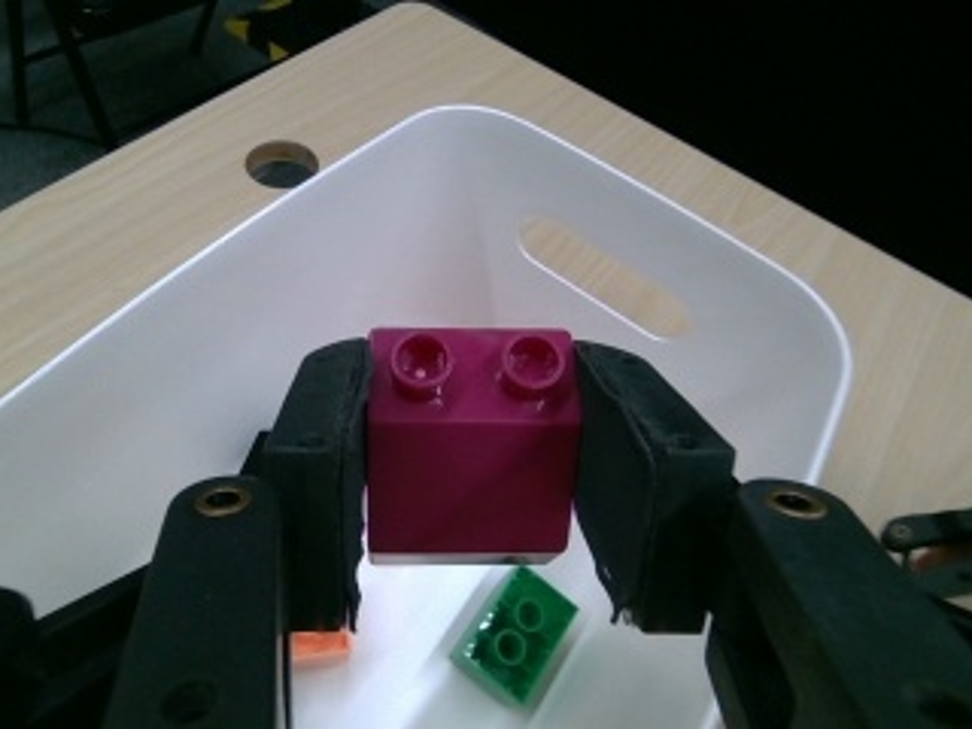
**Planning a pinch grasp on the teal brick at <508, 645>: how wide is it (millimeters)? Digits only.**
35

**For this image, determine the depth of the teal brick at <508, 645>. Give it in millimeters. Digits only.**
270

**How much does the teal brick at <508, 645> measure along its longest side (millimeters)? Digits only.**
50

